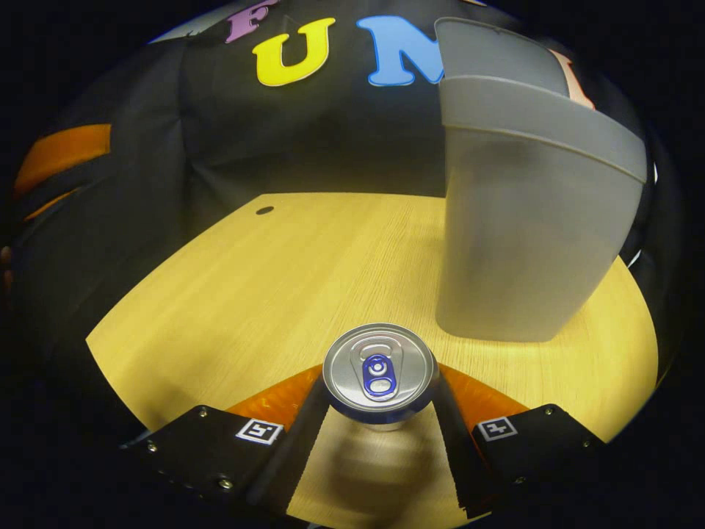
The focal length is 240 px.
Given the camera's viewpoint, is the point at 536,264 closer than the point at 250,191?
Yes

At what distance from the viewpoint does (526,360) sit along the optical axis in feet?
0.65

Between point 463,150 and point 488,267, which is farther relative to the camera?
point 488,267

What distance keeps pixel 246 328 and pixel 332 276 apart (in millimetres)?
159

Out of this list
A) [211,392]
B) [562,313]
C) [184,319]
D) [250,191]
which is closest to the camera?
[562,313]

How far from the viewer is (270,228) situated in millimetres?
519

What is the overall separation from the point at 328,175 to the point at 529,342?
2.068ft

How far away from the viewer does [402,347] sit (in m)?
0.12

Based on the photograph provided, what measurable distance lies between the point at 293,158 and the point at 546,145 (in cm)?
65.0

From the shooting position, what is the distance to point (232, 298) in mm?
348

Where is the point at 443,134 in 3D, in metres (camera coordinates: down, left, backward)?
(-0.347, -0.197, -0.437)

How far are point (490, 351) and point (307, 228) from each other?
42.5cm

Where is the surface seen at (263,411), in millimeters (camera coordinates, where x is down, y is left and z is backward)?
(75, 44, -82)

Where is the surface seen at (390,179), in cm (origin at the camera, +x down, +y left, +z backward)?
(-25.0, -9.2, -56.7)

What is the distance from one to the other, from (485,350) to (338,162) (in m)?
0.59

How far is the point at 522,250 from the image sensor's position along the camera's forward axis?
0.15 metres

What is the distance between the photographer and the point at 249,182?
68.0 centimetres

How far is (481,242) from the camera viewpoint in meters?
0.17

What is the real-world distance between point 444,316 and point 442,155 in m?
0.44

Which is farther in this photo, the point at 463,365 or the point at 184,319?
the point at 184,319

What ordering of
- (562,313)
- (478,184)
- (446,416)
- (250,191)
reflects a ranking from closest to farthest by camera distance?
(446,416)
(478,184)
(562,313)
(250,191)

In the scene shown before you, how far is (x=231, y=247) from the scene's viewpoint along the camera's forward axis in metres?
0.48

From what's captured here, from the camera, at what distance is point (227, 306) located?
0.34m
